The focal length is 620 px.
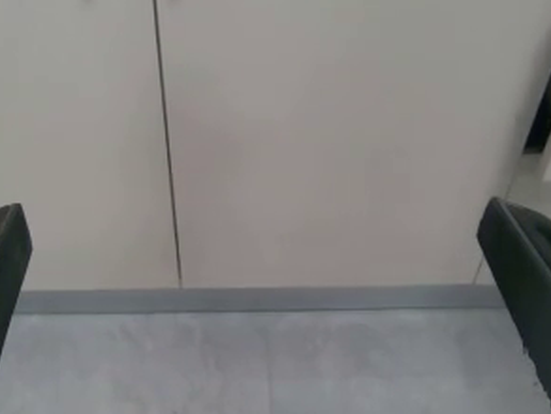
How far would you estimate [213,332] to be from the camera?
0.961 metres

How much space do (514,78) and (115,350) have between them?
0.662 m

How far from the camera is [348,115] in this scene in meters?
0.720

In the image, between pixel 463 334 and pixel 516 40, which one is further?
pixel 463 334

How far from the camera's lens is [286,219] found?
0.814 m

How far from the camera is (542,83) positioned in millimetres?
718

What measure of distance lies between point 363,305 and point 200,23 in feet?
1.851

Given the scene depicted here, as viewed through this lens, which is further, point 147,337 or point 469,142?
point 147,337

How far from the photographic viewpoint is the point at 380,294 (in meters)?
1.006

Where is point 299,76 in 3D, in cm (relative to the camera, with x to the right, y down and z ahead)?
(2.4, -14.1, 68.2)

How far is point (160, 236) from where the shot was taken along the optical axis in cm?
81.3

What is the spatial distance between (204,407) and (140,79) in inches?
18.63

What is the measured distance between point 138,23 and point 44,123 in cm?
16.5

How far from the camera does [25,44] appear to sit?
622mm

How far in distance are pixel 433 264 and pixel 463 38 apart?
341 mm

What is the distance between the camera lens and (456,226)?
2.791 feet

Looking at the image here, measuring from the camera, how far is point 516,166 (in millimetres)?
790

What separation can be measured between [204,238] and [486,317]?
0.494 metres

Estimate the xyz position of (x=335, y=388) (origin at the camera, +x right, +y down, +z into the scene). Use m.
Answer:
(0.086, 0.269, 0.899)

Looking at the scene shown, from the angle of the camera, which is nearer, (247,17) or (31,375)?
(247,17)

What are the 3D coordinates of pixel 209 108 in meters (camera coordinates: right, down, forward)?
(-0.077, -0.111, 0.696)
